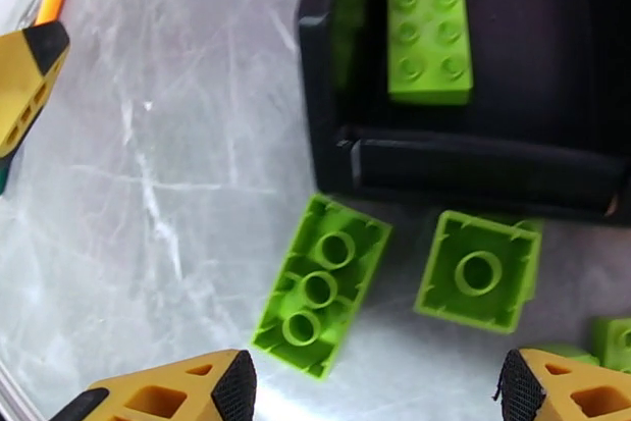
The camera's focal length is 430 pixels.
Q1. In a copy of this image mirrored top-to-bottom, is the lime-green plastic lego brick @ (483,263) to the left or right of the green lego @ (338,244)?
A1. right

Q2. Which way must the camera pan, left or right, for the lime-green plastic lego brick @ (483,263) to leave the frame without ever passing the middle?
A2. left

